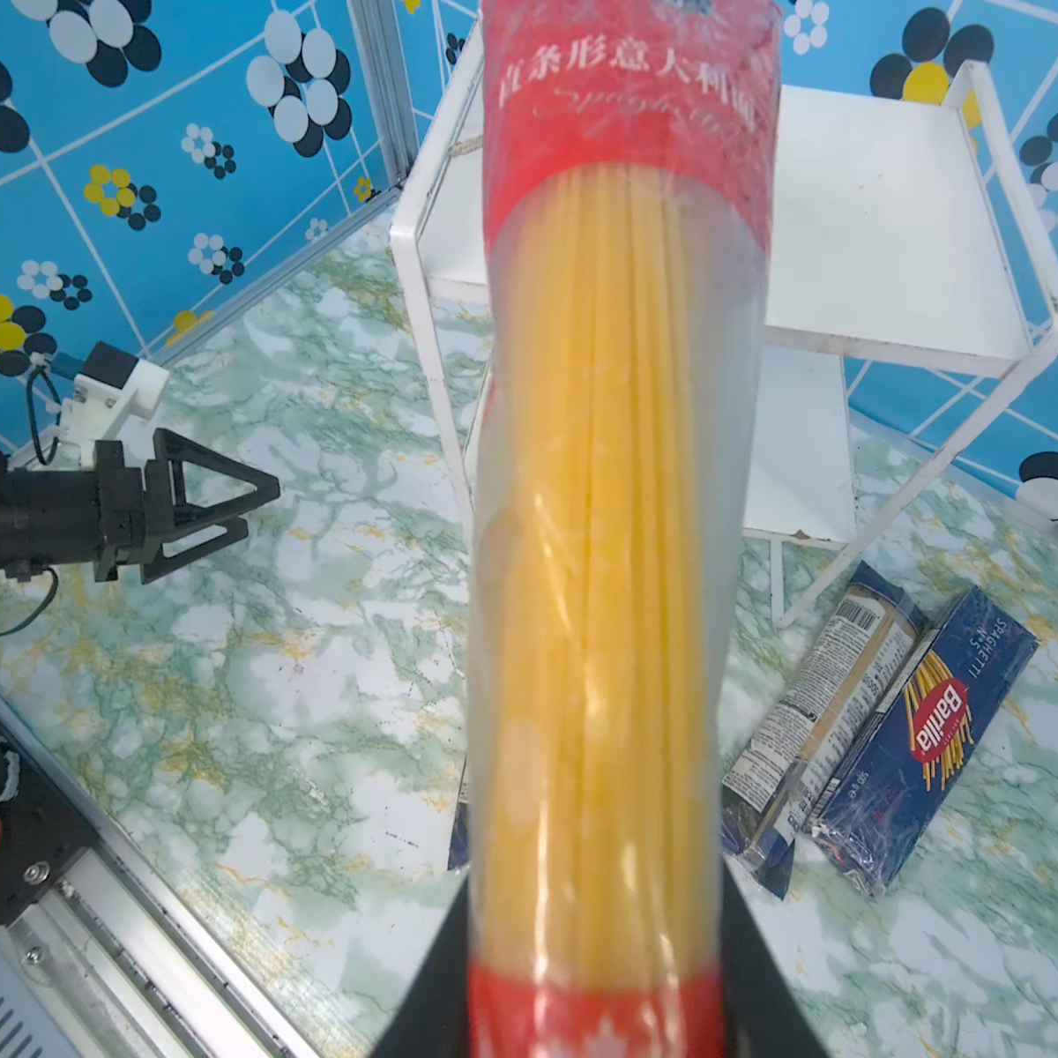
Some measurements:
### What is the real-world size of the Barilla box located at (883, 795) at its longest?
26.5 centimetres

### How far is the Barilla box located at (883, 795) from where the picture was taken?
45.5 centimetres

